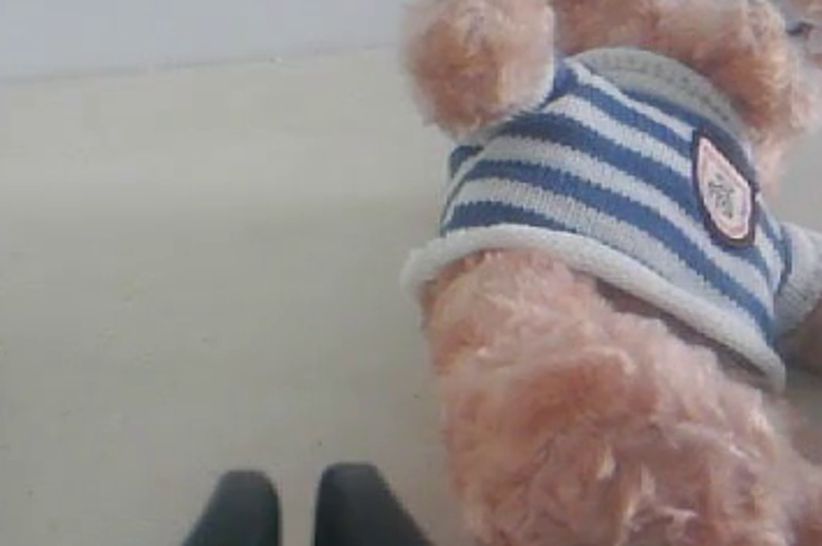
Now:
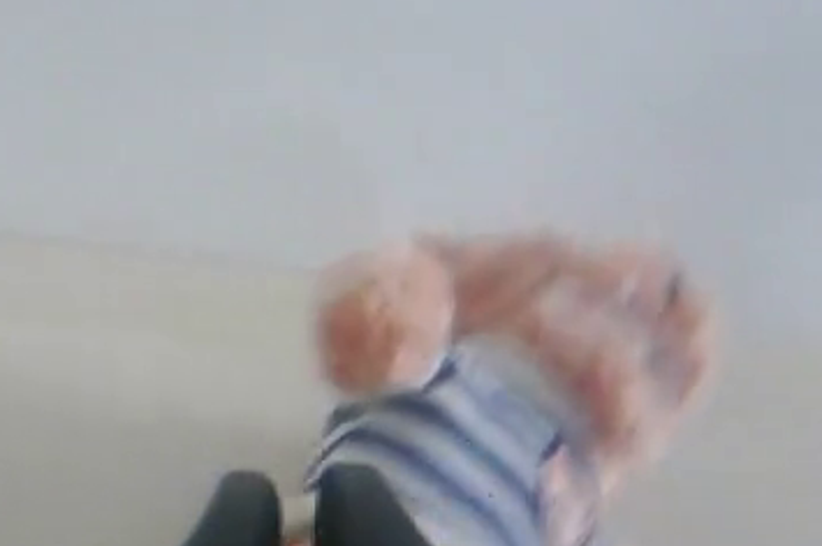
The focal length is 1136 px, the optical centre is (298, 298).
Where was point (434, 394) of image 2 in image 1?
[554, 107]
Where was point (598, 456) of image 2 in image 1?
[753, 133]
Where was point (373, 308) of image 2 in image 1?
[463, 28]
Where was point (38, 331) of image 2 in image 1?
[148, 155]
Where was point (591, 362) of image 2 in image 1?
[726, 33]
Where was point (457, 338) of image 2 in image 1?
[569, 49]
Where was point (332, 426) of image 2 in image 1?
[455, 168]
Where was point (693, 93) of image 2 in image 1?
out of view
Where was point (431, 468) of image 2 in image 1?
[566, 183]
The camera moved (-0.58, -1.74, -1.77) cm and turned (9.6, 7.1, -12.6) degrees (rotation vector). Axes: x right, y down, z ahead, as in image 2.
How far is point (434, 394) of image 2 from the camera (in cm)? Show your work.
In image 1: (554, 107)
Lens distortion: small
With the camera's turn undone = (554, 107) rotated by (-9.6, -7.1, 12.6) degrees = (422, 343)
Disparity in y = 343 - 394 = -51 px
Pixels from centre = 343 - 298 = 45 px
Depth = (focal length * move down - pixels from centre * move ahead) / disparity = (1136 * (-1.74) - 45 * (-1.77)) / (-51) = (-1976.64 - (-79.65)) / (-51) = -1896.99 / (-51) = 37.2 cm
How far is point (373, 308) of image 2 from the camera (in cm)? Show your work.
In image 1: (463, 28)
Lens distortion: small
With the camera's turn undone = (463, 28) rotated by (-9.6, -7.1, 12.6) degrees = (352, 249)
Disparity in y = 249 - 308 = -59 px
Pixels from centre = 249 - 298 = -49 px
Depth = (focal length * move down - pixels from centre * move ahead) / disparity = (1136 * (-1.74) - (-49) * (-1.77)) / (-59) = (-1976.64 - 86.73) / (-59) = -2063.37 / (-59) = 35.0 cm
